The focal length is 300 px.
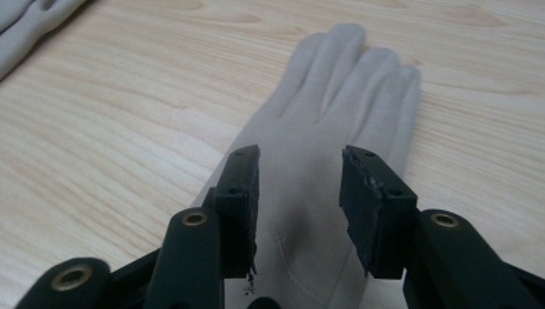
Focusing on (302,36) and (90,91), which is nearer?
(90,91)

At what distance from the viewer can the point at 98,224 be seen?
14.5 centimetres

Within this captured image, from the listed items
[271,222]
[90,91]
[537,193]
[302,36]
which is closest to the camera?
[271,222]

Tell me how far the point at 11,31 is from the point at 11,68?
0.026 metres

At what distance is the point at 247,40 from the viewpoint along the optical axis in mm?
213

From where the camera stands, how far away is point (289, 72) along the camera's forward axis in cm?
18.8

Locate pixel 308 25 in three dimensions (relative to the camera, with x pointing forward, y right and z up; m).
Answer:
(0.219, 0.026, 0.094)

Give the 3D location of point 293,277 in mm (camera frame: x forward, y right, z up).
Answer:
(102, 7, -42)

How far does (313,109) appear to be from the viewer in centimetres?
16.4

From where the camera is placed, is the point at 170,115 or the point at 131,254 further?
the point at 170,115

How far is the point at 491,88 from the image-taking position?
7.15 inches

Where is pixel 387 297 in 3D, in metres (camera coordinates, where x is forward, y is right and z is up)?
(0.115, 0.044, -0.055)

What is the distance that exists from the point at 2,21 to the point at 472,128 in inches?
12.17

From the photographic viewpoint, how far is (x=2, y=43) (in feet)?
0.676

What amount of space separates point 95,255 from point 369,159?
0.129 m

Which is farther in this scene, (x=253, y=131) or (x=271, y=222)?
(x=253, y=131)

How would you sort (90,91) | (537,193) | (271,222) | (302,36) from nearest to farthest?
(271,222)
(537,193)
(90,91)
(302,36)

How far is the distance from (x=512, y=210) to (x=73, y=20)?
1.031 feet

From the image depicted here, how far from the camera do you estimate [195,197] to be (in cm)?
15.1

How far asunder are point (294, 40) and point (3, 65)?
0.198m

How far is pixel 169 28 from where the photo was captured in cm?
22.4

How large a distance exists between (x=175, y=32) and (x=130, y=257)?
0.162m

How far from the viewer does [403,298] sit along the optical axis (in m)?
0.121
